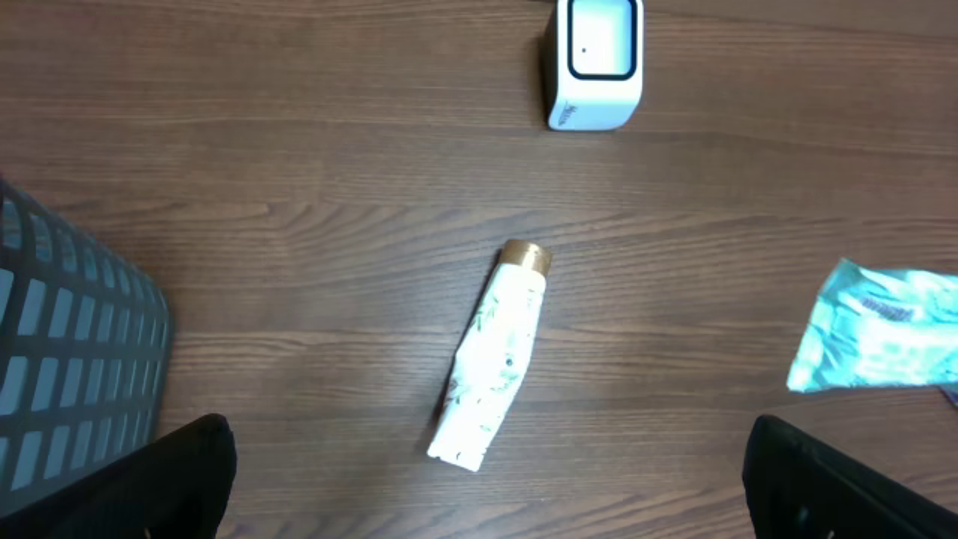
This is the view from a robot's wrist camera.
fingertips to the teal packet @ [879, 342]:
26.0cm.
